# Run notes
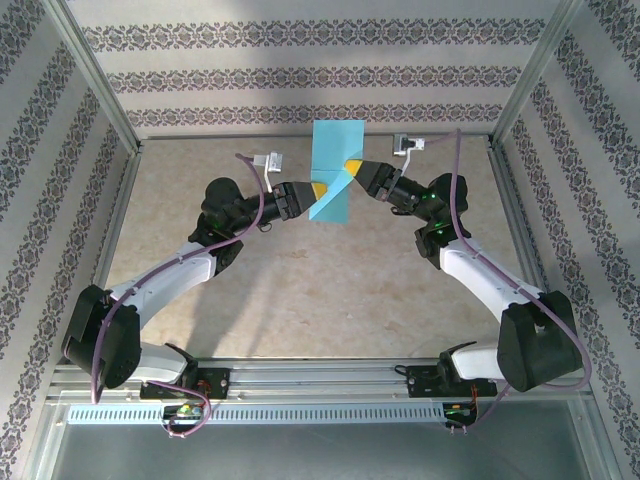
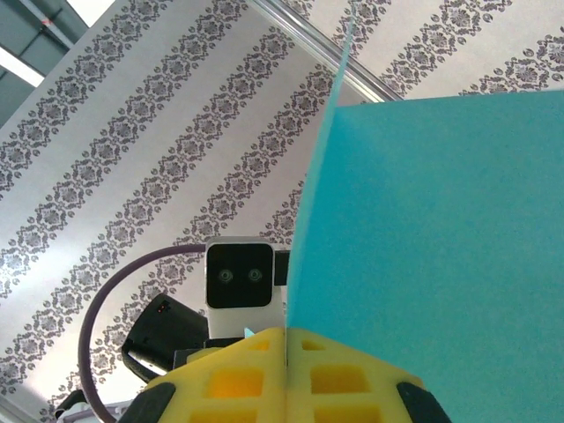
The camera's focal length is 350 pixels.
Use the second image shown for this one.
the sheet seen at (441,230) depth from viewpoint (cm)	15.8
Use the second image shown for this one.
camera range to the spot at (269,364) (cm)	7.1
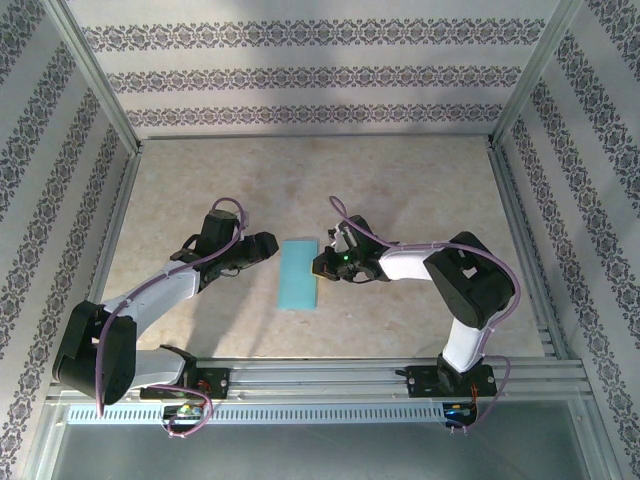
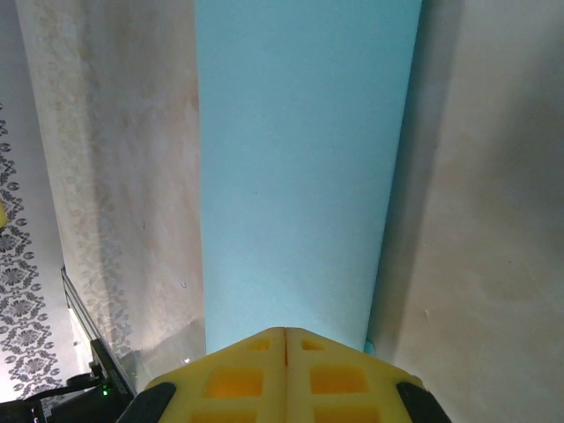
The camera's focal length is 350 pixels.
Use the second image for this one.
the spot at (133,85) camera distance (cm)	76.8
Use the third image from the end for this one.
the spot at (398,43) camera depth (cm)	65.0
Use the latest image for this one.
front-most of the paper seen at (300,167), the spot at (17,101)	paper seen at (300,167)
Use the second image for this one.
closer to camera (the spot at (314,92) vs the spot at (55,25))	spot at (314,92)
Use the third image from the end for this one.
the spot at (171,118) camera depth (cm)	77.0
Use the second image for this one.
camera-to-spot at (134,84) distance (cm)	76.8
